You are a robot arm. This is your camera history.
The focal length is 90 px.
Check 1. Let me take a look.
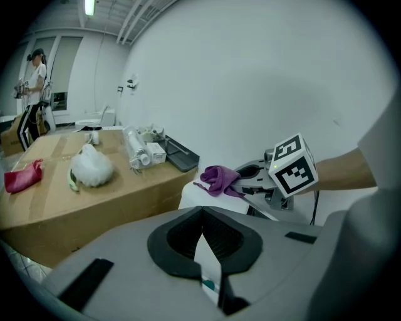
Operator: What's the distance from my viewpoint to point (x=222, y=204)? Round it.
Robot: Estimated at 20 centimetres.
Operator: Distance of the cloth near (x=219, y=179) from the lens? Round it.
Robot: Around 20 centimetres.
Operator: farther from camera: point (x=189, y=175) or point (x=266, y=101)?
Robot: Point (x=189, y=175) is further.
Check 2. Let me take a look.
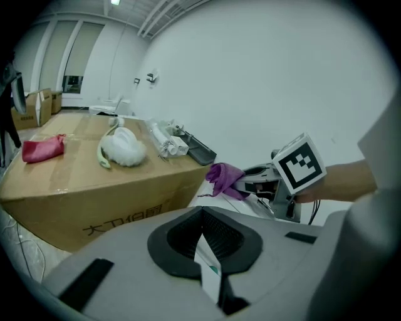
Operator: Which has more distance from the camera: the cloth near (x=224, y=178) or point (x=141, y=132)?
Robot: It would be point (x=141, y=132).
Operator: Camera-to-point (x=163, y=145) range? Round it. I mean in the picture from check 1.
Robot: It's roughly 48 centimetres from the lens.
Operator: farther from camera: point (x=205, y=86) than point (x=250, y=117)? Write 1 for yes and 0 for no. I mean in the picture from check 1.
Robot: 1
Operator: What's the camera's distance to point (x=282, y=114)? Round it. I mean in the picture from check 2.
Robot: It's about 29 centimetres away.
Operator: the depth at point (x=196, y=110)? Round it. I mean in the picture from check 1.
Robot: I'd estimate 41 centimetres.
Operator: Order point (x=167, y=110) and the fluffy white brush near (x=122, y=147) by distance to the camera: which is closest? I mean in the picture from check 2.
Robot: I'd say the fluffy white brush near (x=122, y=147).
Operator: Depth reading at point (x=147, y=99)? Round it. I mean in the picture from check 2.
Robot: About 110 centimetres from the camera.
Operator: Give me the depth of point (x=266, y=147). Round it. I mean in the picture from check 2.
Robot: Roughly 35 centimetres from the viewpoint.
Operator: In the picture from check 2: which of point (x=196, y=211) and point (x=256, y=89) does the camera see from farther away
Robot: I'd go with point (x=256, y=89).
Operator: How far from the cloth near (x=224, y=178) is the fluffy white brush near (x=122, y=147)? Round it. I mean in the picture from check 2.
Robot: Approximately 29 centimetres.
